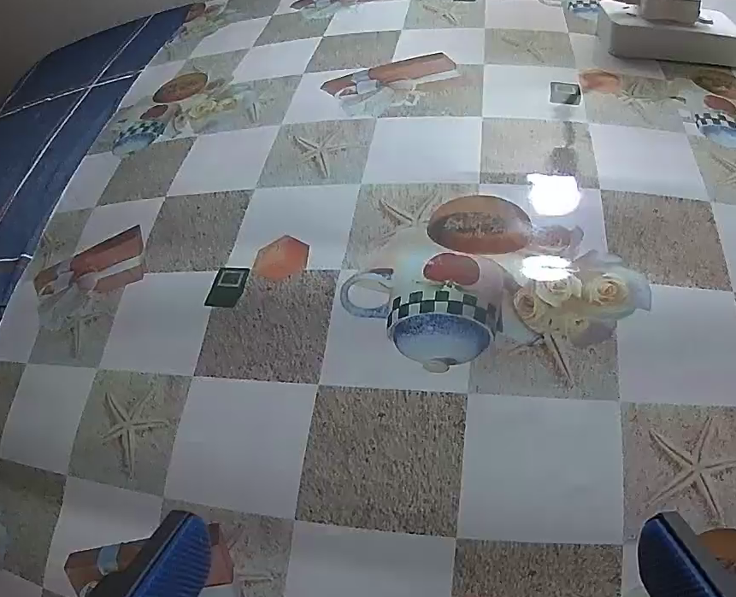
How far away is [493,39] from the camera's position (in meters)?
0.358

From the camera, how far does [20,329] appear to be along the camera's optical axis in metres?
0.292

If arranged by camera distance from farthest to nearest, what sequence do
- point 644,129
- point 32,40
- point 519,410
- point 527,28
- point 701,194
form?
point 32,40 → point 527,28 → point 644,129 → point 701,194 → point 519,410

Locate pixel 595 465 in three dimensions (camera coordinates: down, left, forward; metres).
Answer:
(0.065, -0.090, 0.186)

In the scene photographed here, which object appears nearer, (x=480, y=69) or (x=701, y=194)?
(x=701, y=194)

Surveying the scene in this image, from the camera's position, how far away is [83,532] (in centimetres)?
21.0

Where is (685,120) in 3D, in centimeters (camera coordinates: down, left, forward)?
(-12.3, -19.9, 28.2)

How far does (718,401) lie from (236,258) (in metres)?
0.250

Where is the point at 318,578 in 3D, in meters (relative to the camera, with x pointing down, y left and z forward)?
(0.108, 0.021, 0.183)

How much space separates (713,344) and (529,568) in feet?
0.432

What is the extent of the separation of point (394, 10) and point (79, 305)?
0.339 meters

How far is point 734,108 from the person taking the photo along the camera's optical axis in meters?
0.285

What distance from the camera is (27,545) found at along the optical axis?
21.1 centimetres

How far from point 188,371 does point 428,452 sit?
0.407 feet

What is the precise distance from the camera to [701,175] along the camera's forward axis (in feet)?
0.838

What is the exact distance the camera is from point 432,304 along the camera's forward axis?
0.238 m

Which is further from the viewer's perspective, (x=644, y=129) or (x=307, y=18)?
(x=307, y=18)

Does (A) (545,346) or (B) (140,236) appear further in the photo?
(B) (140,236)

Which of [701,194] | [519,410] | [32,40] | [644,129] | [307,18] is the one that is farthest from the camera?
[32,40]

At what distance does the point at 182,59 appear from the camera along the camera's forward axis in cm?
43.5

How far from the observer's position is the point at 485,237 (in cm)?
25.6

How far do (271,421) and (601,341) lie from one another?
5.90 inches

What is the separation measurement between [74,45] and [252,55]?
1.165 feet
